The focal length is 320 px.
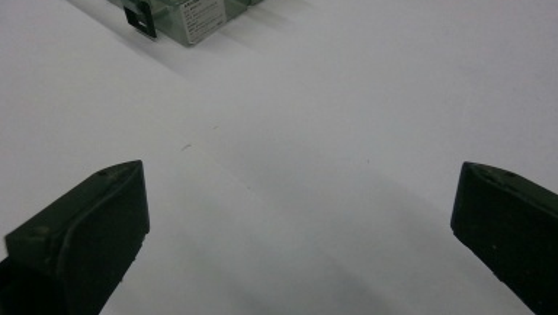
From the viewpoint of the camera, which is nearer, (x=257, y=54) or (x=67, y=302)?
(x=67, y=302)

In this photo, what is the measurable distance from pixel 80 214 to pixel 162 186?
0.095 metres

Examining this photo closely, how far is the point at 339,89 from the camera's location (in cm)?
19.0

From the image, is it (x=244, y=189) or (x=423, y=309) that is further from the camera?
(x=244, y=189)

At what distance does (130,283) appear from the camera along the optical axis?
0.419 feet

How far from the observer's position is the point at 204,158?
162 millimetres

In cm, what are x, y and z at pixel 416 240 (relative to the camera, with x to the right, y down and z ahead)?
(6.0, 3.6, 13.9)

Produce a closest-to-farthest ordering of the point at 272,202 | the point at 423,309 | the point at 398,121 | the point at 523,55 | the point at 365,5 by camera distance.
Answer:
the point at 423,309 → the point at 272,202 → the point at 398,121 → the point at 523,55 → the point at 365,5

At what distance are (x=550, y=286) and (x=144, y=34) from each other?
247mm

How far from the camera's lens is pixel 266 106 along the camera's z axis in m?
0.182

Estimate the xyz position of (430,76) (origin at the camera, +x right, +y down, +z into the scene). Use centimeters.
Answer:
(9.5, -5.1, 19.8)

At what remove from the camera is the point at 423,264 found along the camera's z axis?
13.3 centimetres

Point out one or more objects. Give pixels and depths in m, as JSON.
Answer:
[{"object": "box", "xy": [183, 0], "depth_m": 0.184}]

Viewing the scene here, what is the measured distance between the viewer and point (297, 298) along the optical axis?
0.125 meters

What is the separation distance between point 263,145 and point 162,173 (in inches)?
2.10

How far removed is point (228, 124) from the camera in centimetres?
17.6

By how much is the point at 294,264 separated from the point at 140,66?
0.160 m

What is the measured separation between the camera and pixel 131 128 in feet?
0.571
